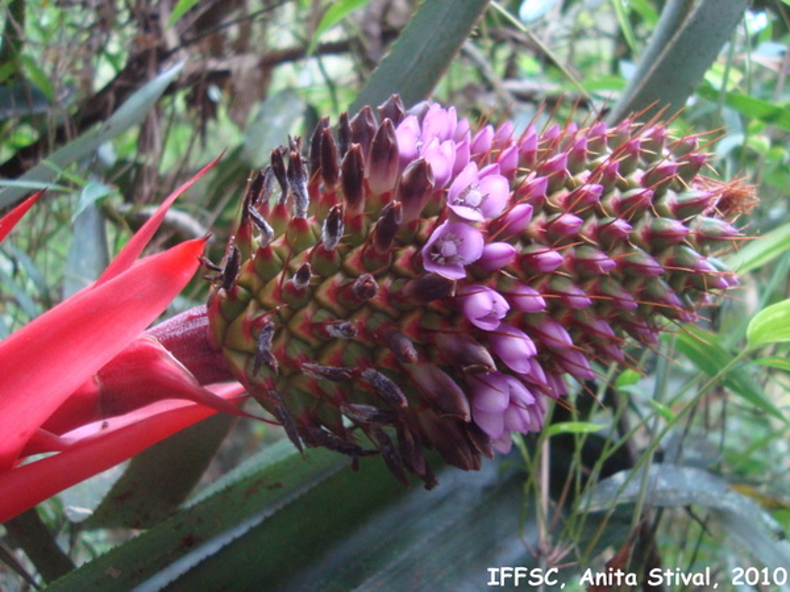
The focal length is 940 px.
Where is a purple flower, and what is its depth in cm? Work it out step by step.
Pixel: (504, 408)
Opposite edges: (470, 378), (536, 430)
Apparent size = √((536 − 470)² + (430 − 378)²) = 84 px
True size ≈ 1.8 cm
Depth = focal length × true size / apparent size = 940 × 1.8 / 84 = 20.1 cm
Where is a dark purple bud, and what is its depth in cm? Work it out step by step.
Pixel: (383, 159)
Opposite edges: (379, 194), (387, 120)
Apparent size = √((387 − 379)² + (194 − 120)²) = 74 px
True size ≈ 1.6 cm
Depth = focal length × true size / apparent size = 940 × 1.6 / 74 = 20.3 cm
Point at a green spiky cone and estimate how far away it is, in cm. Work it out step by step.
Pixel: (457, 275)
Opposite edges: (212, 338), (745, 200)
Apparent size = √((745 − 212)² + (338 − 200)²) = 551 px
True size ≈ 12.1 cm
Depth = focal length × true size / apparent size = 940 × 12.1 / 551 = 20.6 cm
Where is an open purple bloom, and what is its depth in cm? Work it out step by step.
Pixel: (452, 249)
Opposite edges: (425, 269), (478, 230)
Apparent size = √((478 − 425)² + (269 − 230)²) = 66 px
True size ≈ 1.4 cm
Depth = focal length × true size / apparent size = 940 × 1.4 / 66 = 19.9 cm
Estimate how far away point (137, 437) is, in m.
0.214
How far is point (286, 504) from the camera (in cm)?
24.3
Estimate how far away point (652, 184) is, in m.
0.214
